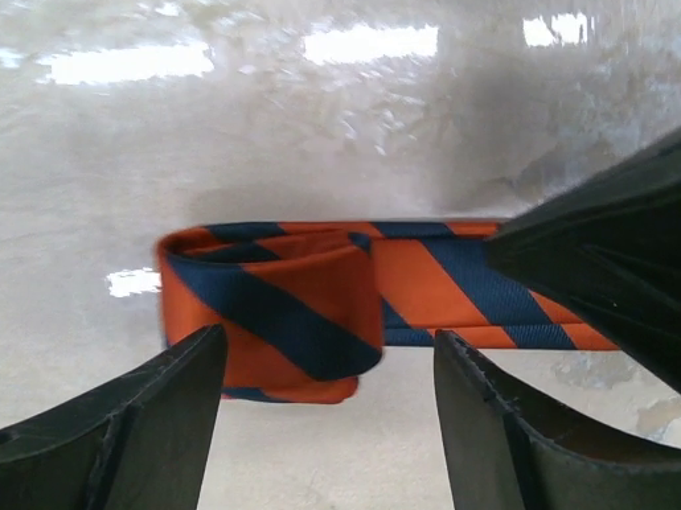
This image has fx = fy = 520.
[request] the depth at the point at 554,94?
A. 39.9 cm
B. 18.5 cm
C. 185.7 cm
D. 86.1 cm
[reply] B
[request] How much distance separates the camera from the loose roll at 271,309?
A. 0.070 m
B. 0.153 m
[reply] B
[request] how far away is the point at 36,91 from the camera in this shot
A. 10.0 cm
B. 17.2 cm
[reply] B
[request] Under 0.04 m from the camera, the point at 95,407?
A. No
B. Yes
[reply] A
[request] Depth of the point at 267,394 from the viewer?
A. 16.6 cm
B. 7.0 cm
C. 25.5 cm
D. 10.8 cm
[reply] A
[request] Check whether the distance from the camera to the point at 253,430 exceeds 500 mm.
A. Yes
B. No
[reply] B
